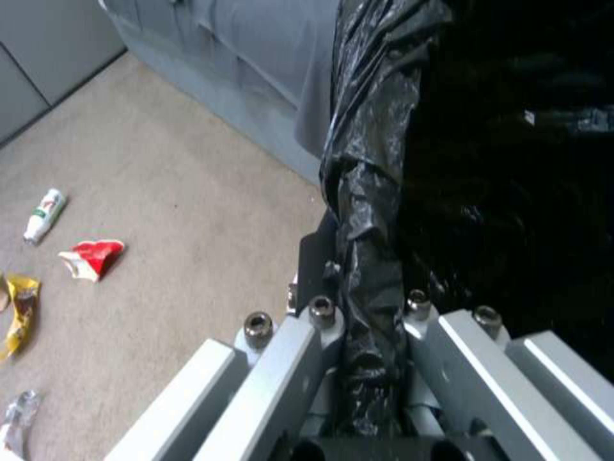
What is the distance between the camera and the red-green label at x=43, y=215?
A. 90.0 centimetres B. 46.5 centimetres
A
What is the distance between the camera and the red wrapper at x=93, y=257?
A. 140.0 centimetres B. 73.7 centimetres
B
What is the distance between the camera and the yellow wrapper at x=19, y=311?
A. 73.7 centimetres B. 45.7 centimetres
A
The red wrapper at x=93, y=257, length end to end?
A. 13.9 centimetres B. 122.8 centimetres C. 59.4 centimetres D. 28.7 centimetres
A
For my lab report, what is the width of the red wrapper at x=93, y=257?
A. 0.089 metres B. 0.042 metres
A
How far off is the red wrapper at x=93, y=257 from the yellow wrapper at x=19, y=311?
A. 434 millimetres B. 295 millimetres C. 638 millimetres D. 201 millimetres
D
